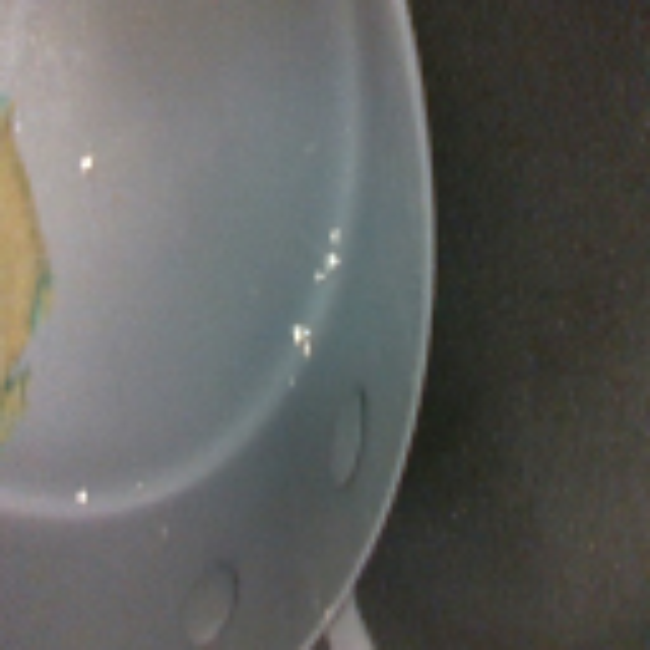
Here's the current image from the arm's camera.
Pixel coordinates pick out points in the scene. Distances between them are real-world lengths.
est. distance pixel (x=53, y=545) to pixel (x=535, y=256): 91 millimetres
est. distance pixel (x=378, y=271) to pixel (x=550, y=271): 32 millimetres
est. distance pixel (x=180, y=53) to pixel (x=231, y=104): 9 millimetres
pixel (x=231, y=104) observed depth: 91 millimetres
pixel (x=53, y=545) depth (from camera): 111 millimetres
